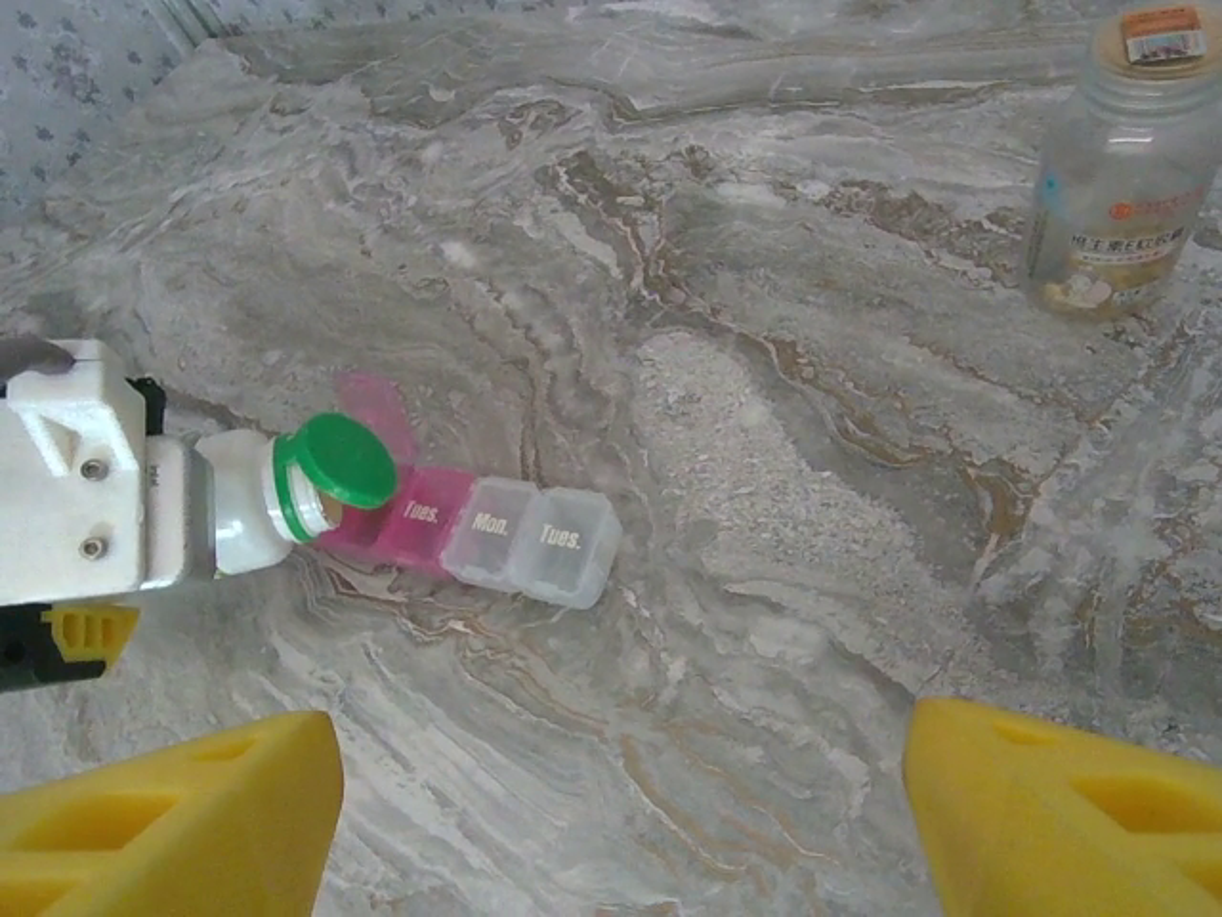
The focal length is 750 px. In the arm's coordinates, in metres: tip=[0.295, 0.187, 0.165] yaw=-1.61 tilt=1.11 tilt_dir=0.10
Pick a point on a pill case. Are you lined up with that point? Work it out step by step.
Pill case: pixel (499, 535)
Spot straight below the gripper: (761, 894)
Offset right in the image ~ -0.076 m
Offset up in the image ~ 0.113 m
Image right, in the arm's axes = (cos(yaw), sin(yaw)) = (cos(-1.61), sin(-1.61)) = (-0.039, -0.999)
Image up, in the arm's axes = (-sin(yaw), cos(yaw)) = (0.999, -0.039)
Move = offset right * image right + offset up * image up = -0.076 * (-0.039, -0.999) + 0.113 * (0.999, -0.039) = (0.116, 0.072) m
Goal = tip + move = (0.295, 0.187) + (0.116, 0.072) = (0.411, 0.259) m
Distance to move = sqrt(0.116**2 + 0.072**2) = 0.137 m
Lined up (within 0.02 m)? 0.137 >= 0.02, so no
